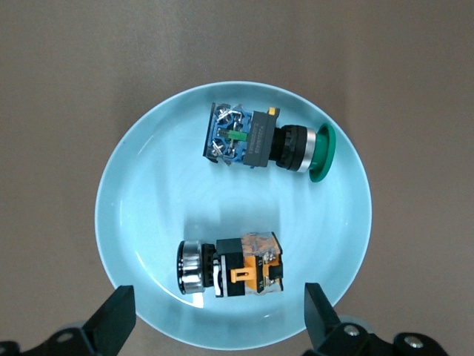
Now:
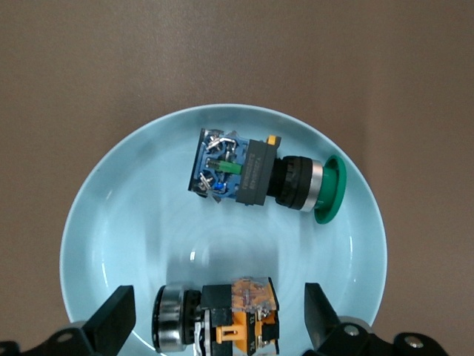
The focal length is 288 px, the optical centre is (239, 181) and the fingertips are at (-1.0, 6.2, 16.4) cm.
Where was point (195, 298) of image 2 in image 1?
[211, 248]
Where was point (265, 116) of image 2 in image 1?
[265, 90]
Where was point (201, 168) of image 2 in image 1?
[213, 137]
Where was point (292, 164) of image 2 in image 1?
[289, 131]
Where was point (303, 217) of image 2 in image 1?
[299, 177]
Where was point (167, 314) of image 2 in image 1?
[188, 264]
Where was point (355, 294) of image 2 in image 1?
[345, 245]
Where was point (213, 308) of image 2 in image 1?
[227, 254]
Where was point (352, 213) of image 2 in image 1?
[341, 172]
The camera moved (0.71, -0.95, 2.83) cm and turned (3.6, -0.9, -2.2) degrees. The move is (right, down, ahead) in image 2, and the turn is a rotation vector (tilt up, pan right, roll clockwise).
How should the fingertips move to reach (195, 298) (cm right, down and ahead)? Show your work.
Same point in image 1: (211, 248)
Lens distortion: small
With the camera's turn undone = (211, 248) rotated by (-3.6, 0.9, 2.2) degrees = (212, 266)
Shift in y = 266 - 298 = -32 px
Pixels from centre = 266 - 181 = 85 px
Depth = (focal length · move down - pixels from centre · move ahead) / shift = (288 · (-0.95) - 85 · 2.83) / (-32) = (-273.6 - 240.55) / (-32) = -514.15 / (-32) = 16.1 cm
Right of the camera = (x - centre x) · depth / focal length = (195 - 239) · 16.1 / 288 = -2.5 cm
Down from the camera = (y - centre y) · depth / focal length = (298 - 181) · 16.1 / 288 = 6.5 cm
Offset = (right, down, depth) - fingertips = (-2.5, 6.5, 16.1) - (-1.0, 6.2, 16.4) = (-1.5, 0.3, -0.3) cm
Between the fingers? yes
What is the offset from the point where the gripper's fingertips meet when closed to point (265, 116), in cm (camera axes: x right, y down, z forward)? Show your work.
Same point in image 1: (265, 90)
Lens distortion: small
With the camera's turn undone = (265, 90) rotated by (-3.6, 0.9, 2.2) degrees = (272, 111)
Shift in x = 272 - 265 = 7 px, too small to triangulate
Estimated depth ≈ 15.5 cm
Right of the camera = (x - centre x) · depth / focal length = (265 - 239) · 15.5 / 288 = 1.4 cm
Down from the camera = (y - centre y) · depth / focal length = (116 - 181) · 15.5 / 288 = -3.5 cm
Offset = (right, down, depth) - fingertips = (1.4, -3.5, 15.5) - (-1.0, 6.2, 16.4) = (2.4, -9.7, -0.9) cm
Between the fingers? no
